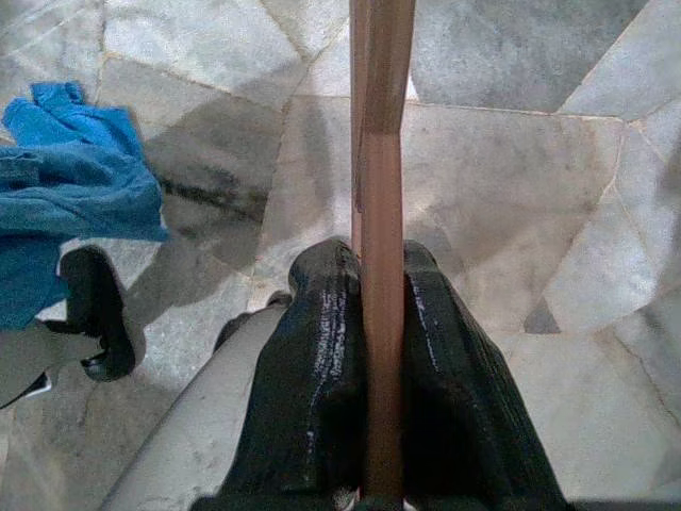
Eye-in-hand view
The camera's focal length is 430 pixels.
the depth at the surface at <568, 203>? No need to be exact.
0.65 m
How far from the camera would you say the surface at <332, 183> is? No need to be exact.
0.63 m
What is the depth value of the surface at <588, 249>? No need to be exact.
0.65 m
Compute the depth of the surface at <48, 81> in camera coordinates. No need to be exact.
0.61 m
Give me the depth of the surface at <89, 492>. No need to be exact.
0.64 m
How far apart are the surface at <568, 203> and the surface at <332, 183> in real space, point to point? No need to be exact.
0.36 m
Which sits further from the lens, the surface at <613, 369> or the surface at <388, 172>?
The surface at <613, 369>
